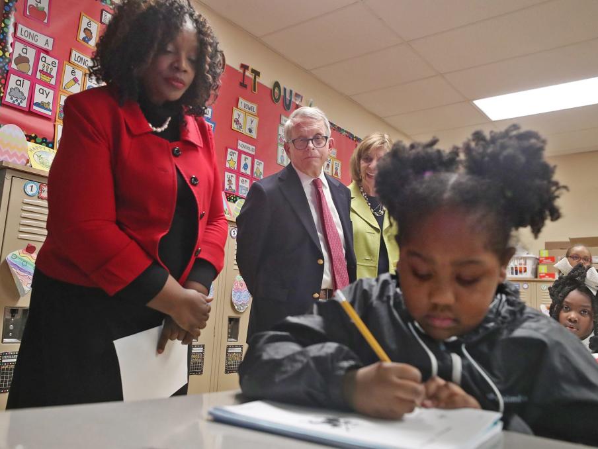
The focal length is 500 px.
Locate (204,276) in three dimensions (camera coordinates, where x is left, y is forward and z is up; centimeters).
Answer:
(22, 119, -12)

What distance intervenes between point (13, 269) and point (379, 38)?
2.93 m

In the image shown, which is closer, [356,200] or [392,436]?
[392,436]

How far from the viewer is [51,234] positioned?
1.06m

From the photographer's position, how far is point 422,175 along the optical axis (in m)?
0.87

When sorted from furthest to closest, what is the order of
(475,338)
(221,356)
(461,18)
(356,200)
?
(461,18)
(221,356)
(356,200)
(475,338)

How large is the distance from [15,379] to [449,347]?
0.85m

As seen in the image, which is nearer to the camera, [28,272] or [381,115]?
[28,272]

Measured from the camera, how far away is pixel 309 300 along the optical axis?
5.47ft

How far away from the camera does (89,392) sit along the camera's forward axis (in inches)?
39.2

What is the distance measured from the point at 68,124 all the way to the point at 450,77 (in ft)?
12.8

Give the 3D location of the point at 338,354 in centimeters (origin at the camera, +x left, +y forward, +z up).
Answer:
(-5, 67, -17)

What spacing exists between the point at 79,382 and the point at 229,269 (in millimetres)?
2004

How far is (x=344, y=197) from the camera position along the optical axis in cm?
195

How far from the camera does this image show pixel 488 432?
0.51 meters

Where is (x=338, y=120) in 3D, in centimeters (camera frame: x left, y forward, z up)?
(-37, 476, 98)

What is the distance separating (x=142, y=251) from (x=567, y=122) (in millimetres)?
5369

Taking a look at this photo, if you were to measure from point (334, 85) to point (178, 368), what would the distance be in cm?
390

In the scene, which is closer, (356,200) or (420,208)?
(420,208)

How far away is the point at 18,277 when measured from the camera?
6.69 ft

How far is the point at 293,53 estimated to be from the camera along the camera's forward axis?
4.06 metres

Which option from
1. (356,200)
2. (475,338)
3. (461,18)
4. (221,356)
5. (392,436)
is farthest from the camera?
(461,18)

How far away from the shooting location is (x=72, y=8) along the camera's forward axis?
105 inches
